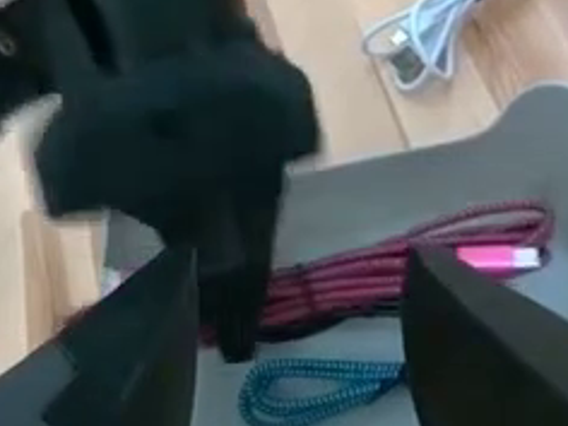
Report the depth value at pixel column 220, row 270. Looks like 243 mm.
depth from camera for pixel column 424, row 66 Roughly 396 mm.
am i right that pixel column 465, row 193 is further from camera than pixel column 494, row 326 yes
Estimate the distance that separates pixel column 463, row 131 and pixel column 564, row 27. About 72 mm apart.
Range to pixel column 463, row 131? The camera is 377 mm from pixel column 463, row 131.
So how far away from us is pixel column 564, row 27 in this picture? Pixel column 564, row 27 sits about 383 mm away.
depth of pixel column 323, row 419 It's about 341 mm away.
